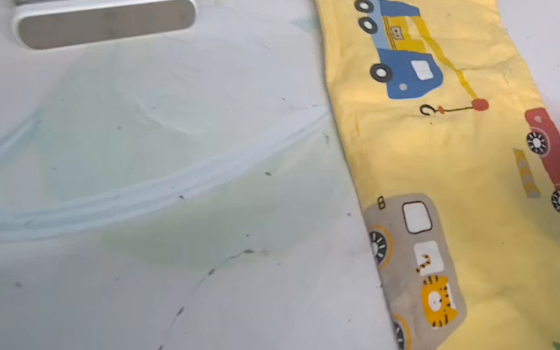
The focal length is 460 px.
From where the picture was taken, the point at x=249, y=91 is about 327 millimeters away.
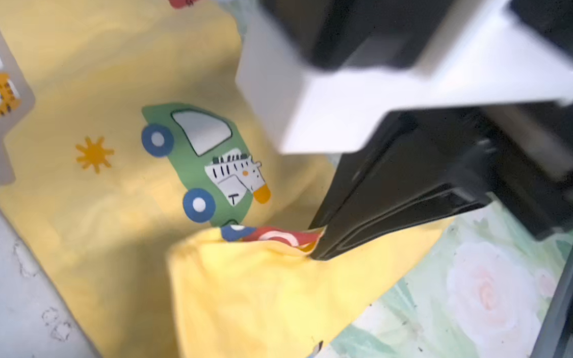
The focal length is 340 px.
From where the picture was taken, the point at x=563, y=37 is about 118 millimeters away.
